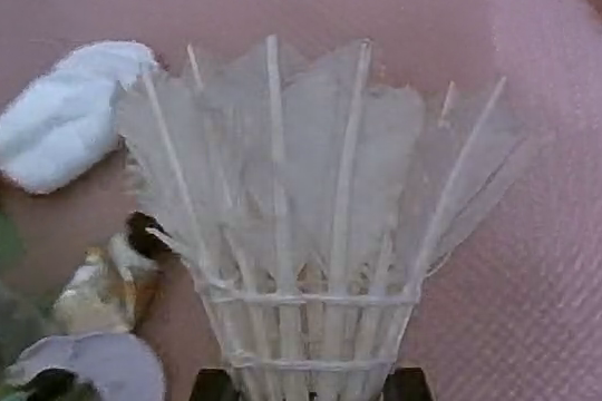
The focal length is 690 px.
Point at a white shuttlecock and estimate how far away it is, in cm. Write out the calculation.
Pixel: (311, 192)
Edges: (195, 278), (513, 119)
Span in pixels = √((513 - 195)² + (278 - 119)²) = 356 px
True span ≈ 6.0 cm
Depth = focal length × true span / span in pixels = 690 × 6.0 / 356 = 11.6 cm
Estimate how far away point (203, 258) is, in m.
0.109
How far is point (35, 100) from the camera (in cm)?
27.0
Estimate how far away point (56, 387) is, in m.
0.260
